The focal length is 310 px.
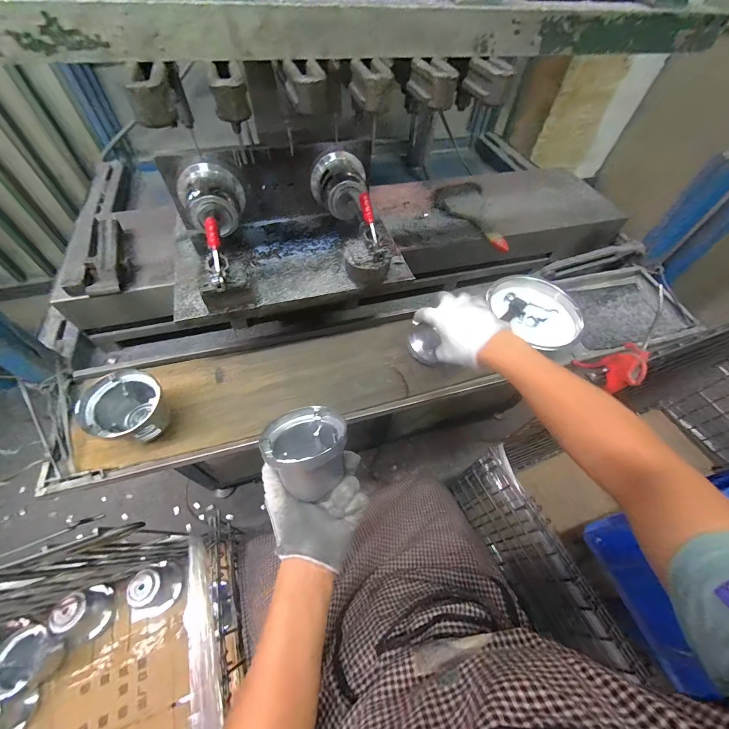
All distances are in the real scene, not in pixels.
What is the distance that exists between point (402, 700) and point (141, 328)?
655 millimetres

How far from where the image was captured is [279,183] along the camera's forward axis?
1.635 ft

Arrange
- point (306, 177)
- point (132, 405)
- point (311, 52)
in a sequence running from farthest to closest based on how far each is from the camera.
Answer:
point (306, 177) → point (132, 405) → point (311, 52)

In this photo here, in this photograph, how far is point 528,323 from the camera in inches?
21.82

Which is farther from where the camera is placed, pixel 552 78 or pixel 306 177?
pixel 552 78

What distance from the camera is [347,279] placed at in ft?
1.559

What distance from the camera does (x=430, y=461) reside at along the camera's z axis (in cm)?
122.4

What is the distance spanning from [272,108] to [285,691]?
651 millimetres

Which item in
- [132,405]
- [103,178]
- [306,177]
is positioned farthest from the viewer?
[103,178]

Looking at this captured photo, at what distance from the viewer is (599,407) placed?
12.98 inches

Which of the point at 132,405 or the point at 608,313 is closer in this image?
the point at 132,405

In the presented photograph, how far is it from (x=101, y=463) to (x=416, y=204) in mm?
744

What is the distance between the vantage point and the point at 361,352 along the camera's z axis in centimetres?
55.0

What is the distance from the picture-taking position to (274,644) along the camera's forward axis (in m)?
0.286

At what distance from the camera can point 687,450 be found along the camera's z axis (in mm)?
1165

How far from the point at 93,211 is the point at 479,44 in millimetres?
886

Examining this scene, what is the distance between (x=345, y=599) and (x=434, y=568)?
0.150 metres

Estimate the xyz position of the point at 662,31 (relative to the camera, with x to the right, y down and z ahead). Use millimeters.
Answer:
(341, -382, 356)

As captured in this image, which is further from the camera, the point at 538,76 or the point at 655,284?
the point at 538,76

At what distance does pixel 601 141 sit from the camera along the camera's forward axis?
1.494 m

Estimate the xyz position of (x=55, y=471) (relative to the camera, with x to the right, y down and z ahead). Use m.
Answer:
(-0.410, 0.142, 0.413)

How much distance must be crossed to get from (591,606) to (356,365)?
64.2 cm

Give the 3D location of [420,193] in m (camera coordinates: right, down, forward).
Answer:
(0.131, -0.403, 0.730)
